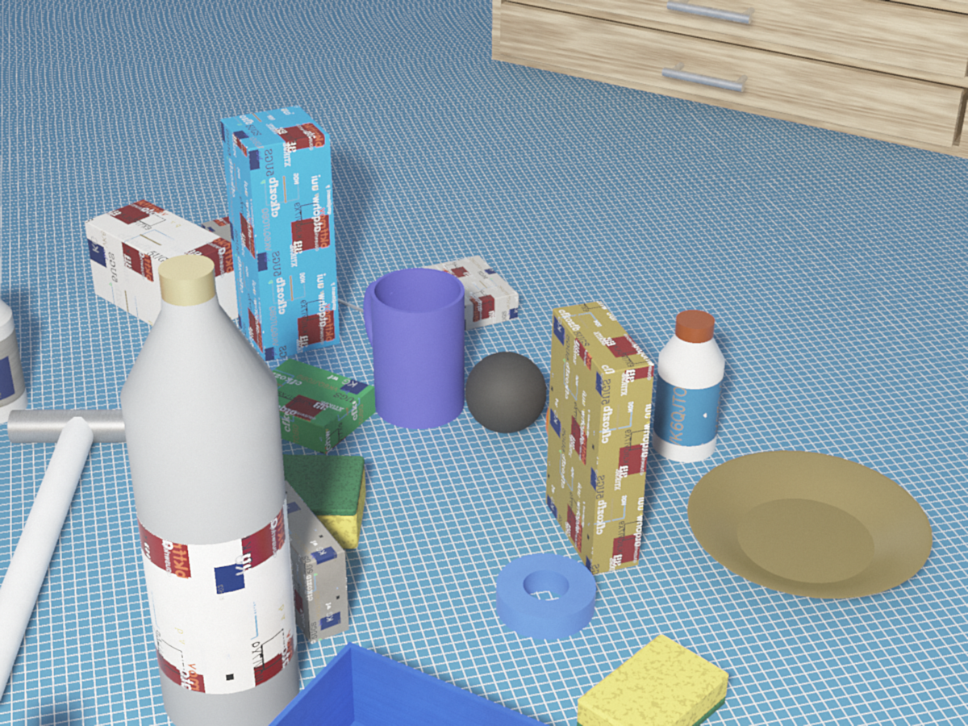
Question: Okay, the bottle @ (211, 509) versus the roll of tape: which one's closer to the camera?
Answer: the bottle

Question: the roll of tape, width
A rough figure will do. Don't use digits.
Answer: seven centimetres

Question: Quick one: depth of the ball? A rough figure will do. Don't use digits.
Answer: one hundred nineteen centimetres

